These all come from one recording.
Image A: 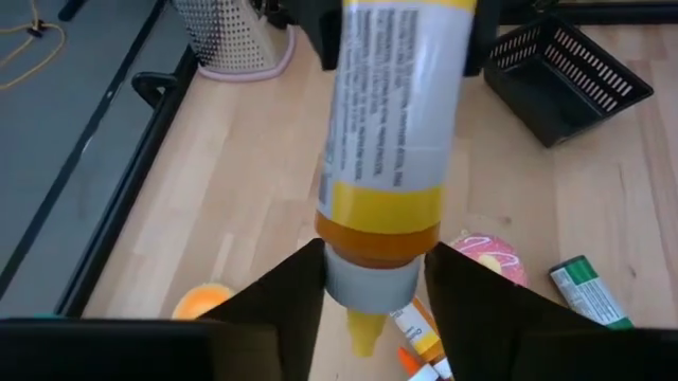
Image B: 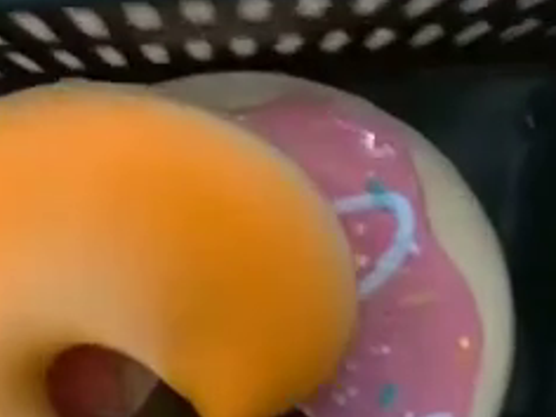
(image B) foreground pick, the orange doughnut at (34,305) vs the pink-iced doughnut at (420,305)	the orange doughnut
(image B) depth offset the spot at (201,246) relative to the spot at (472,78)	-56mm
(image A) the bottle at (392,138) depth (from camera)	79mm
